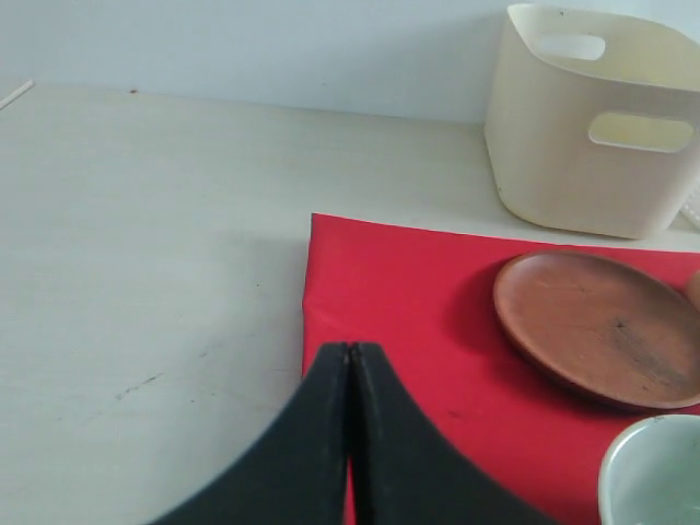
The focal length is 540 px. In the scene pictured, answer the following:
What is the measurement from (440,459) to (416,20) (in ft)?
1.986

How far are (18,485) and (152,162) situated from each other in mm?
334

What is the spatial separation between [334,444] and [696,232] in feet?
1.784

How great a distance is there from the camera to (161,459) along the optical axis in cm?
28.3

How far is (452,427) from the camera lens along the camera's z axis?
0.302 m

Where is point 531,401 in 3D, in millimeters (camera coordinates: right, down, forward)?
(108, 97, 321)

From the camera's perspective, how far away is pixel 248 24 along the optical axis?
0.620 m

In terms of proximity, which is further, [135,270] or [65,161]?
[65,161]

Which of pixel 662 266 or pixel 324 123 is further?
pixel 324 123

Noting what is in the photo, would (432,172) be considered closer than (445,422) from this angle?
No

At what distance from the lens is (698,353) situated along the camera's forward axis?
350 mm

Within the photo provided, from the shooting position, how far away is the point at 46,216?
0.449 metres

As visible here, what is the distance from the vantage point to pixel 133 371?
0.327 meters

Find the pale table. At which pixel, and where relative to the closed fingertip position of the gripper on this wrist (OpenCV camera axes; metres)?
(141, 253), offset (-0.162, -0.020, 0.300)

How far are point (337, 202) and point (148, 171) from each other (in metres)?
0.186

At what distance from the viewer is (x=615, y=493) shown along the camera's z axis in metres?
0.237

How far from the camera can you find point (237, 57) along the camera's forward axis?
2.107ft

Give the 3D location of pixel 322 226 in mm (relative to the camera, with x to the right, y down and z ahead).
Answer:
(-22, -10, 455)
